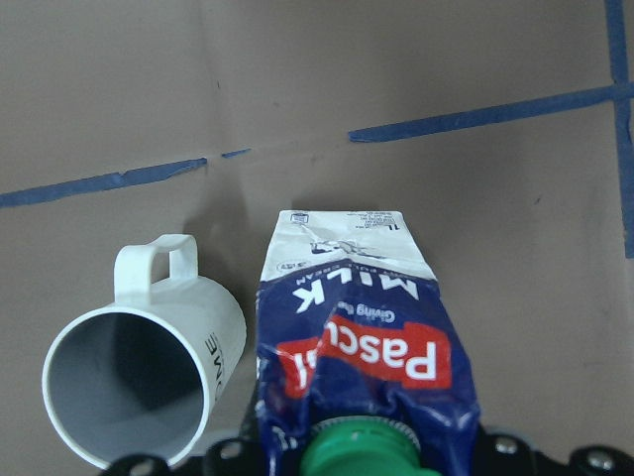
Which is further off, the point at (148, 35) or the point at (288, 356)?
Answer: The point at (148, 35).
I need to know if the point at (522, 226) is closer than 48 cm to the camera. Return a boolean.
Answer: True
Let me know the depth of the point at (248, 191).
Answer: 29.5 cm.
Estimate depth: the point at (335, 104).
Answer: 28.5 cm.
